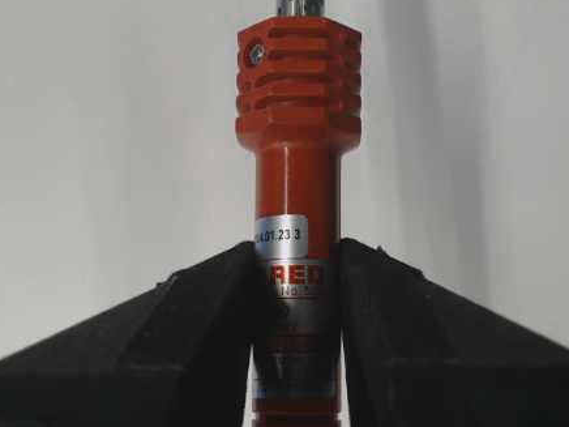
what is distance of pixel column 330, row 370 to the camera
About 15.3 centimeters.

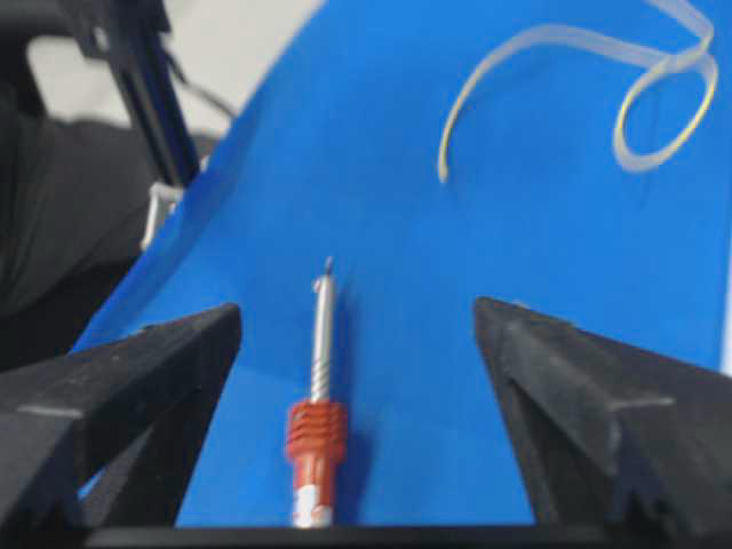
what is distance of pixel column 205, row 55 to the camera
About 110.6 centimeters.

